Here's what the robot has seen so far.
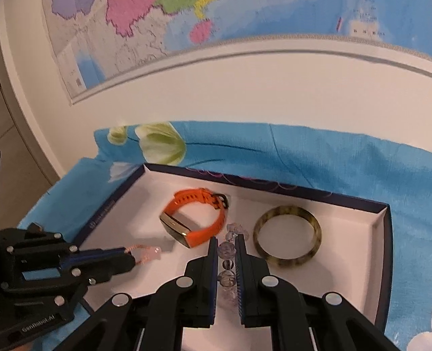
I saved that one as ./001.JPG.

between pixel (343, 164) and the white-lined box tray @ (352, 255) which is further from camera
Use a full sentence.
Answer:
From the camera's viewpoint, the farther of pixel (343, 164) and the white-lined box tray @ (352, 255) is pixel (343, 164).
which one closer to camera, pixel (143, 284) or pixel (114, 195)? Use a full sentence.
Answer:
Comparing pixel (143, 284) with pixel (114, 195), the nearer to the camera is pixel (143, 284).
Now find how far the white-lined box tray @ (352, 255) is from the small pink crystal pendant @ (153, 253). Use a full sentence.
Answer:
Taking depth into account, the small pink crystal pendant @ (153, 253) and the white-lined box tray @ (352, 255) are 0.172 meters apart.
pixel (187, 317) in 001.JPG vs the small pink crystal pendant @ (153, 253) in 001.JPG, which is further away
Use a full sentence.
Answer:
Ranking pixel (187, 317) in 001.JPG and the small pink crystal pendant @ (153, 253) in 001.JPG by depth, the farther comes out as the small pink crystal pendant @ (153, 253) in 001.JPG.
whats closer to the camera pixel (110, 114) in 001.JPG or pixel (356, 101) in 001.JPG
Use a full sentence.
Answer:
Of pixel (110, 114) in 001.JPG and pixel (356, 101) in 001.JPG, the shallower in depth is pixel (356, 101) in 001.JPG.
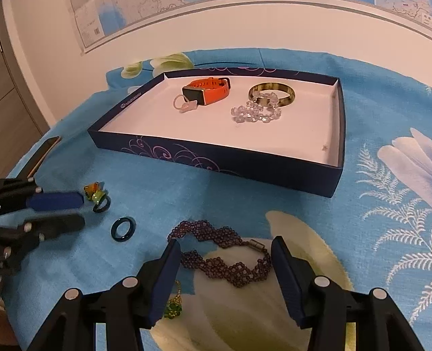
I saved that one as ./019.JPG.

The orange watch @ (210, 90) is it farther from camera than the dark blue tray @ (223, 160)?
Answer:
yes
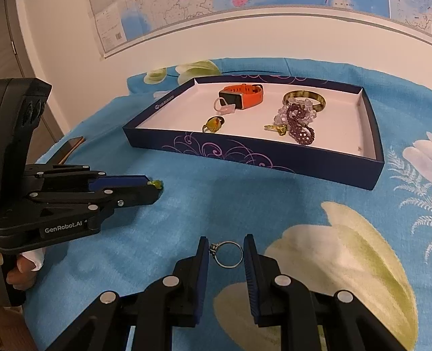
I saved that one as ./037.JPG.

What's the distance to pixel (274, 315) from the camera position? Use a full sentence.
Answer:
Pixel (274, 315) appears at a camera distance of 0.061 meters.
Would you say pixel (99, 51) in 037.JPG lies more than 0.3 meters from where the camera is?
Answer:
yes
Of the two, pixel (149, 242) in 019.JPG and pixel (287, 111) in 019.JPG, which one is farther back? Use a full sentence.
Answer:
For pixel (149, 242) in 019.JPG versus pixel (287, 111) in 019.JPG, the deeper object is pixel (287, 111) in 019.JPG.
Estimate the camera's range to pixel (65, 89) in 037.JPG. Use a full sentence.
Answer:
From the lens, pixel (65, 89) in 037.JPG is about 0.820 meters away.
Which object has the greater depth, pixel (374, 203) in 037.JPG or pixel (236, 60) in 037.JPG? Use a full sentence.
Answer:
Of the pair pixel (374, 203) in 037.JPG and pixel (236, 60) in 037.JPG, the one farther out is pixel (236, 60) in 037.JPG.
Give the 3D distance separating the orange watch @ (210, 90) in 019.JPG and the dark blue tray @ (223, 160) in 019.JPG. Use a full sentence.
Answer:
The orange watch @ (210, 90) in 019.JPG and the dark blue tray @ (223, 160) in 019.JPG are 0.138 meters apart.
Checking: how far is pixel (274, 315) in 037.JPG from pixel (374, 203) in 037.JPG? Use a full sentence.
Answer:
Going straight from pixel (274, 315) in 037.JPG to pixel (374, 203) in 037.JPG covers 0.131 meters.
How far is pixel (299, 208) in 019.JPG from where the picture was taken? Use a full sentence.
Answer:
The image puts pixel (299, 208) in 019.JPG at a depth of 0.139 meters.
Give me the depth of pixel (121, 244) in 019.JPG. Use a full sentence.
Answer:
From the lens, pixel (121, 244) in 019.JPG is about 0.145 meters away.
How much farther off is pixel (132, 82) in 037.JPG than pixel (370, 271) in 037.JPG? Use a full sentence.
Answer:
Relative to the camera, pixel (132, 82) in 037.JPG is deeper than pixel (370, 271) in 037.JPG by 0.456 meters.
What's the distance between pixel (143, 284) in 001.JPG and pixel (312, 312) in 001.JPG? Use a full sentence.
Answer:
As the crow flies, pixel (143, 284) in 001.JPG to pixel (312, 312) in 001.JPG is 0.159 meters.
